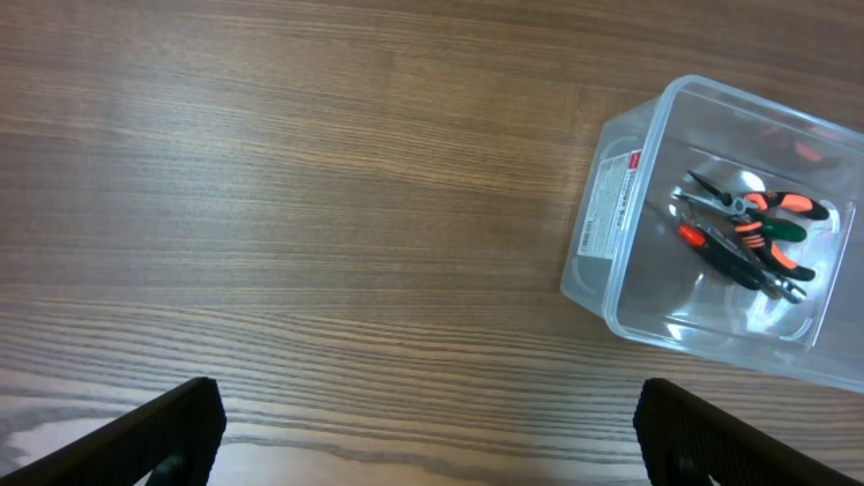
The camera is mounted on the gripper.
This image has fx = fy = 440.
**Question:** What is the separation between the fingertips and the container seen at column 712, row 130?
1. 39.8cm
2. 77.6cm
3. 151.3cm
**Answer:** 1

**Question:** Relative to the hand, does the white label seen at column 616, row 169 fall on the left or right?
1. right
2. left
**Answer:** 1

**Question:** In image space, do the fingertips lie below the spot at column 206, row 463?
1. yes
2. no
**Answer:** 2

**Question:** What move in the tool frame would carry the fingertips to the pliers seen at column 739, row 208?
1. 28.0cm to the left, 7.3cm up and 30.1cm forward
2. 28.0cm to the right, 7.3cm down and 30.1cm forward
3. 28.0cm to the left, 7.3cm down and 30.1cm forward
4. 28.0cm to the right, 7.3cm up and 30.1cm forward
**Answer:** 2

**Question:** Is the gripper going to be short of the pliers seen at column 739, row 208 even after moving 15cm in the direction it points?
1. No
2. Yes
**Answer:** 2

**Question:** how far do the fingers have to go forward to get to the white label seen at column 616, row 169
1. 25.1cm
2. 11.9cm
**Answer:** 1

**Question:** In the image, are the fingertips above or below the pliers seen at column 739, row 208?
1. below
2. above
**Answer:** 1

